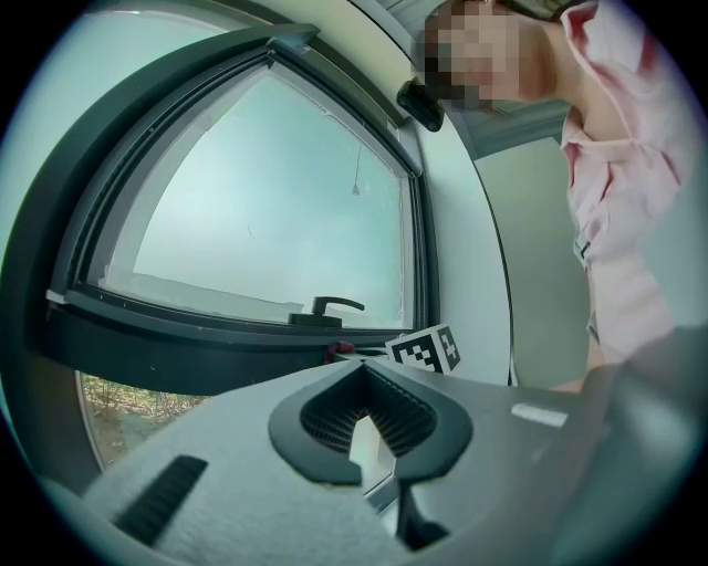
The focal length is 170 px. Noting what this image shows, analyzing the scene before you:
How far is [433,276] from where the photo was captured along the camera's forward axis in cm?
62.8

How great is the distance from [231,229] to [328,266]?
0.23m

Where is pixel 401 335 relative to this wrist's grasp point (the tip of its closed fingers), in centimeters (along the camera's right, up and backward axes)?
(11.6, -10.7, -35.3)

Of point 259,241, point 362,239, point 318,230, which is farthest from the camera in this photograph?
point 362,239

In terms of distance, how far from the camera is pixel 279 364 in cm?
23.0

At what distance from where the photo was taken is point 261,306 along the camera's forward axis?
287mm

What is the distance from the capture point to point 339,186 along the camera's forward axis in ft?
1.58

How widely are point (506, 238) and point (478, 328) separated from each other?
34.5 centimetres

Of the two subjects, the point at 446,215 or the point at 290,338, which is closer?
the point at 290,338

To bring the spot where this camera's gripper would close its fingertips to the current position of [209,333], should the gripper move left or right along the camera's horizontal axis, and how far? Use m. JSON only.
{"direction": "left", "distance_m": 0.190}

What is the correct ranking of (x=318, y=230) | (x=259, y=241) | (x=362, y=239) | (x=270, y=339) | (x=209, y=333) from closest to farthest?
(x=209, y=333) → (x=270, y=339) → (x=259, y=241) → (x=318, y=230) → (x=362, y=239)

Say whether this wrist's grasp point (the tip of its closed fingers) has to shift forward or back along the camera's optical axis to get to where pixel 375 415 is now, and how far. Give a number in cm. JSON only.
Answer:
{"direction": "back", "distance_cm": 1.9}

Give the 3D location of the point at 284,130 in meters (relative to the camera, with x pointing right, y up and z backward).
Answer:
(-0.211, 0.432, -0.363)

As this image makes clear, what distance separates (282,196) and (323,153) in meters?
0.25

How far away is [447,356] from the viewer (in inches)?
6.82

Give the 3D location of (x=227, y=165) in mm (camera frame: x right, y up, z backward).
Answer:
(-280, 247, -260)

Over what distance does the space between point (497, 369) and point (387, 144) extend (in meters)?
0.96

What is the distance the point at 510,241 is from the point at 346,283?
59.6 centimetres

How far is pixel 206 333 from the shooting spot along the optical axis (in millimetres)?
157

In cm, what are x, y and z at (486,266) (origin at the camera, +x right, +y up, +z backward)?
(46.5, 4.9, -52.0)

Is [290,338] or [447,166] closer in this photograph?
[290,338]

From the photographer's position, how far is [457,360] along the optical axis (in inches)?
7.41

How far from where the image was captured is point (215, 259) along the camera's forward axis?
0.25 m

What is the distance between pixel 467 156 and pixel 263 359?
42.72 inches

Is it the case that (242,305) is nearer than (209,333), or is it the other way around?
(209,333)

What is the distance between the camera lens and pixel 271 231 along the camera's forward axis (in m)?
0.33

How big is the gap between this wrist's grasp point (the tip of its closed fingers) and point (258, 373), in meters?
0.20
